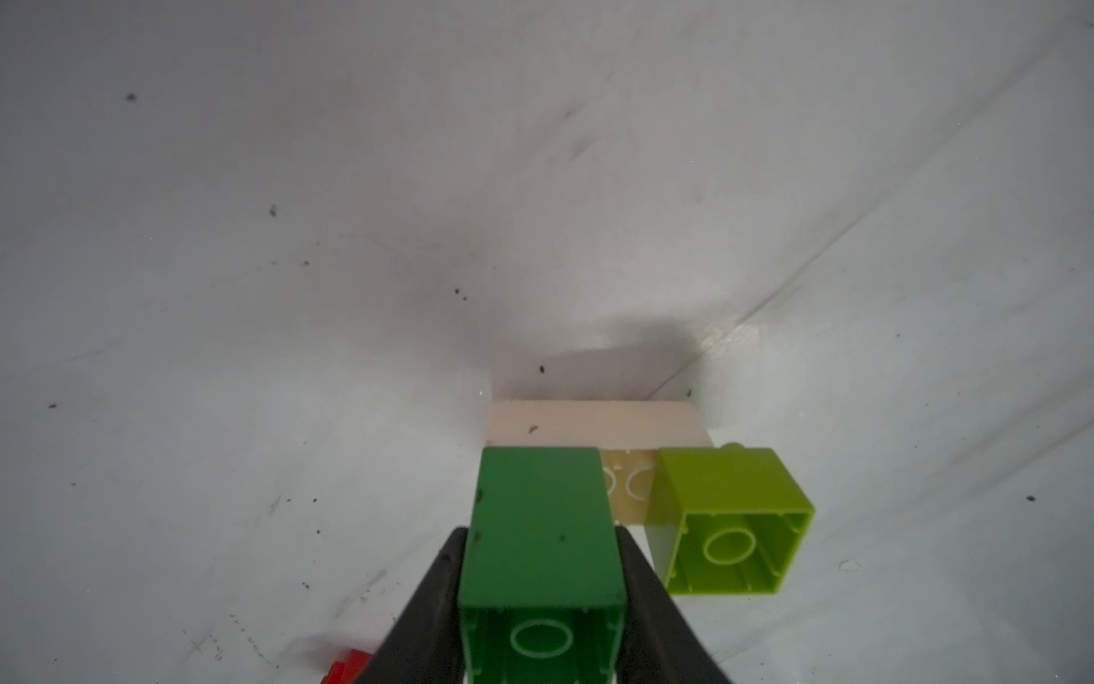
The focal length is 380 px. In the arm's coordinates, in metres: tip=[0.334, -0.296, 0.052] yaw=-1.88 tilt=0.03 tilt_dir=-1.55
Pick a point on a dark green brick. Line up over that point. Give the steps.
Dark green brick: at (542, 534)
Going straight down, the gripper lands at: (542, 550)
Gap right in the image: about 0.000 m
Gap up in the image: about 0.014 m
Image right, in the arm's axes = (cos(yaw), sin(yaw)) = (cos(-1.88), sin(-1.88)) = (-0.304, -0.953)
Image up, in the arm's axes = (-sin(yaw), cos(yaw)) = (0.953, -0.304)
Move = gap right * image right + gap up * image up = 0.000 * (-0.304, -0.953) + 0.014 * (0.953, -0.304) = (0.013, -0.004) m
Goal = tip + move = (0.334, -0.296) + (0.013, -0.004) = (0.347, -0.300) m
Distance to move = sqrt(0.013^2 + (-0.004)^2) = 0.014 m
Lined up already (within 0.02 m)? 0.014 < 0.02, so yes
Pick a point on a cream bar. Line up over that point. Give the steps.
Cream bar: at (591, 423)
Going straight down, the gripper lands at: (542, 550)
Gap right in the image: about 0.015 m
Gap up in the image: about 0.014 m
Image right, in the arm's axes = (cos(yaw), sin(yaw)) = (cos(-1.88), sin(-1.88)) = (-0.304, -0.953)
Image up, in the arm's axes = (-sin(yaw), cos(yaw)) = (0.953, -0.304)
Move = gap right * image right + gap up * image up = 0.015 * (-0.304, -0.953) + 0.014 * (0.953, -0.304) = (0.009, -0.019) m
Goal = tip + move = (0.334, -0.296) + (0.009, -0.019) = (0.343, -0.315) m
Distance to move = sqrt(0.009^2 + (-0.019)^2) = 0.021 m
Lined up already (within 0.02 m)? 0.021 >= 0.02, so no
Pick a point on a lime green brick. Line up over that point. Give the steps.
Lime green brick: at (733, 520)
Going straight down, the gripper lands at: (542, 550)
Gap right in the image: about 0.047 m
Gap up in the image: about 0.007 m
Image right, in the arm's axes = (cos(yaw), sin(yaw)) = (cos(-1.88), sin(-1.88)) = (-0.304, -0.953)
Image up, in the arm's axes = (-sin(yaw), cos(yaw)) = (0.953, -0.304)
Move = gap right * image right + gap up * image up = 0.047 * (-0.304, -0.953) + 0.007 * (0.953, -0.304) = (-0.008, -0.047) m
Goal = tip + move = (0.334, -0.296) + (-0.008, -0.047) = (0.326, -0.343) m
Distance to move = sqrt((-0.008)^2 + (-0.047)^2) = 0.048 m
Lined up already (within 0.02 m)? 0.048 >= 0.02, so no
